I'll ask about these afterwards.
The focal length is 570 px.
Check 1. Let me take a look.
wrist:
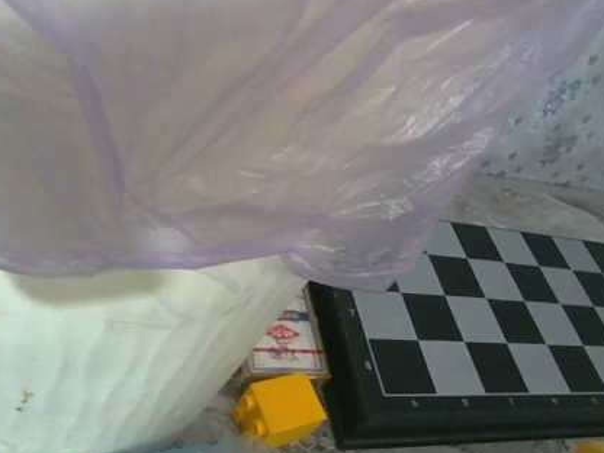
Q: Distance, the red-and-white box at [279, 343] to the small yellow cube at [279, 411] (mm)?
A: It's about 56 mm.
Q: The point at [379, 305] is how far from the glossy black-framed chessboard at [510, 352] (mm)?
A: 105 mm or so.
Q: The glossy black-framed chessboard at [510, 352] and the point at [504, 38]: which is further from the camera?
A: The glossy black-framed chessboard at [510, 352] lies farther out.
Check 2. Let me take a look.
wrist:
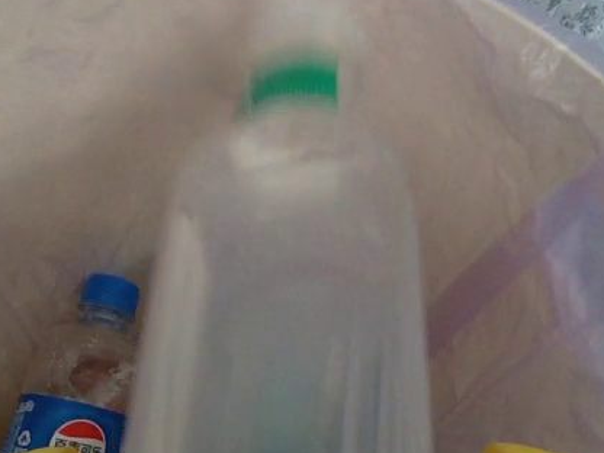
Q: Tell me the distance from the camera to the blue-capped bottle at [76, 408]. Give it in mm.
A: About 257 mm.
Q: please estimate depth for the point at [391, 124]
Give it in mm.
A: Roughly 229 mm.
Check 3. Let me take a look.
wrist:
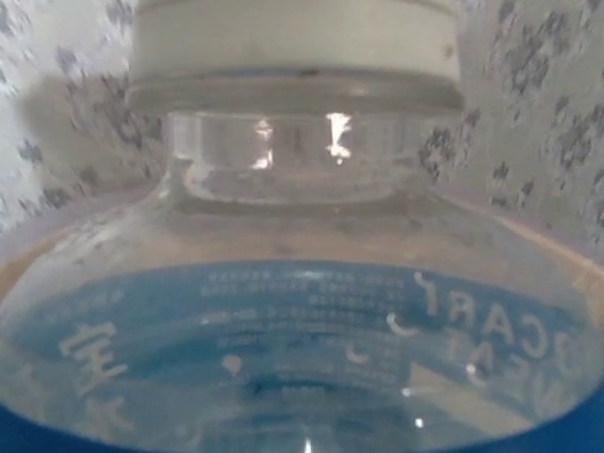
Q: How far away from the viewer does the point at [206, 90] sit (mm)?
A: The camera is 89 mm from the point at [206, 90].
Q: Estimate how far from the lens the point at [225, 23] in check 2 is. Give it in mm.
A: 222 mm or so.
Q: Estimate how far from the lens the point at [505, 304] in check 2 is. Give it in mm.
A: Maybe 212 mm.
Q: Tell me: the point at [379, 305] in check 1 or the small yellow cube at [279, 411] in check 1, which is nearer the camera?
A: It looks like the small yellow cube at [279, 411] in check 1 is nearer.
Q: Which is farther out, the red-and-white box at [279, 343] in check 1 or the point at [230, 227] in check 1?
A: Farther: the red-and-white box at [279, 343] in check 1
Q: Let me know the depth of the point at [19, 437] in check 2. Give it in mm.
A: Close to 249 mm.
